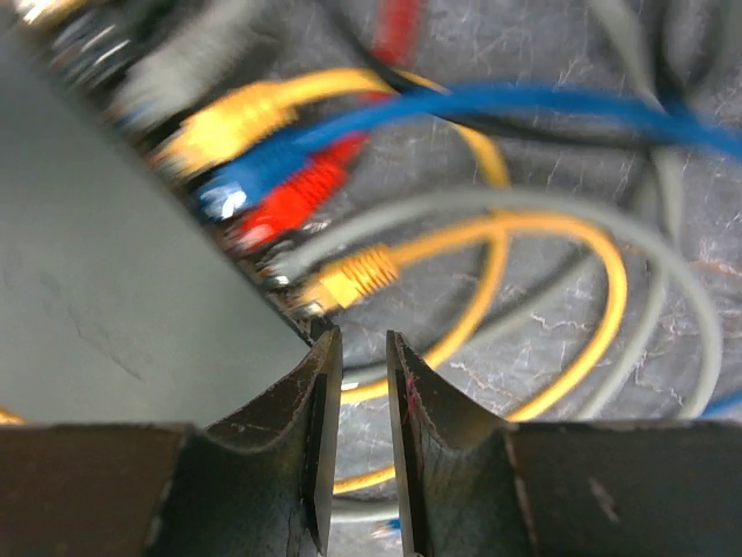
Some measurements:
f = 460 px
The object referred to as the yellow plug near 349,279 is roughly 0.041 m long.
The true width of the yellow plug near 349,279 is 0.016 m.
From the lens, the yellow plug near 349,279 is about 0.154 m away.
